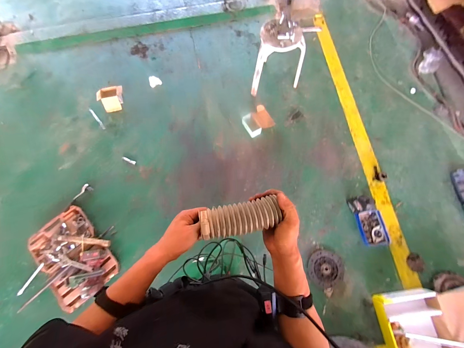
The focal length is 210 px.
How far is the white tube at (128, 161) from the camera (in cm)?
157.0
